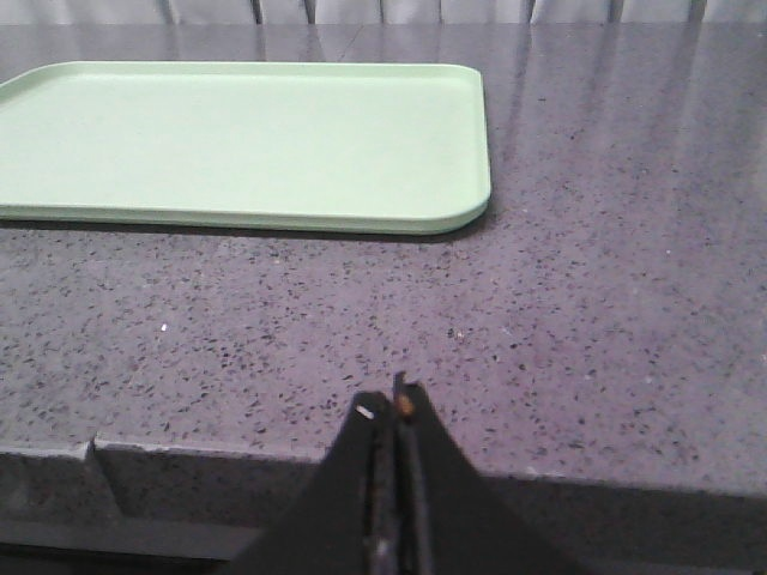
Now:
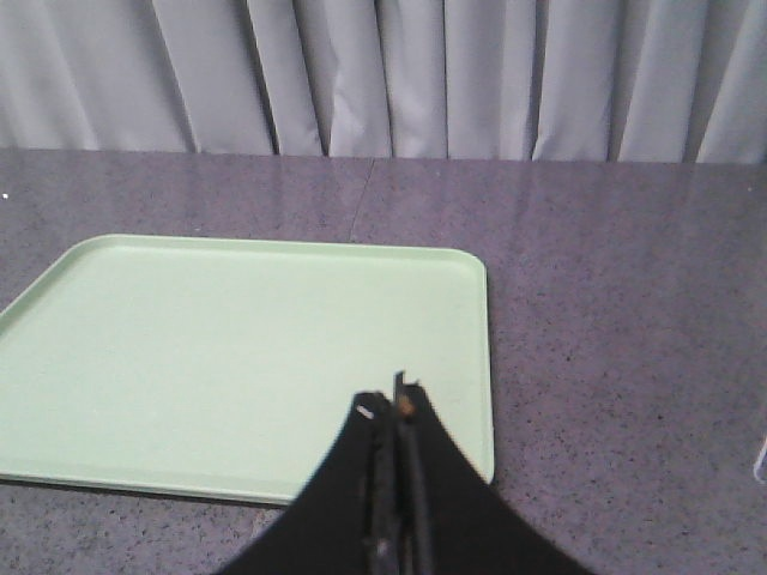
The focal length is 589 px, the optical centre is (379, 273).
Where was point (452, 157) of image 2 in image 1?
[445, 22]
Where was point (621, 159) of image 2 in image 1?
[624, 21]
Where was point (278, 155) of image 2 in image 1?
[260, 24]
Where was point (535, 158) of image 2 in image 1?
[533, 21]
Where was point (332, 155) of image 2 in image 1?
[318, 22]
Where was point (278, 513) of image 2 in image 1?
[247, 237]
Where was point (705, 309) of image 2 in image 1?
[719, 104]
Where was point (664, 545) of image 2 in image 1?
[685, 252]
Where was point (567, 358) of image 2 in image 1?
[571, 137]
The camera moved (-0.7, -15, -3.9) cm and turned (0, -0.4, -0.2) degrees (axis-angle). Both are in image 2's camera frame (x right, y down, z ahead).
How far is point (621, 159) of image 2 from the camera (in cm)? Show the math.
In image 1: (624, 21)
Lens distortion: small
Corrected for the turn = (624, 21) rotated by (0, 0.4, 0.2) degrees = (630, 21)
Shift in y = 21 - 159 = -138 px
Pixels from centre = 21 - 273 = -252 px
Depth = (focal length * move down - pixels from centre * move ahead) / shift = (589 * (-15) - (-252) * (-3.9)) / (-138) = (-8835 - 982.8) / (-138) = -9817.8 / (-138) = 71.1 cm
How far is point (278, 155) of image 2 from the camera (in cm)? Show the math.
In image 1: (260, 24)
Lens distortion: small
Corrected for the turn = (260, 24) rotated by (0, 0.4, 0.2) degrees = (265, 24)
Shift in y = 24 - 155 = -131 px
Pixels from centre = 24 - 273 = -249 px
Depth = (focal length * move down - pixels from centre * move ahead) / shift = (589 * (-15) - (-249) * (-3.9)) / (-131) = (-8835 - 971.1) / (-131) = -9806.1 / (-131) = 74.9 cm
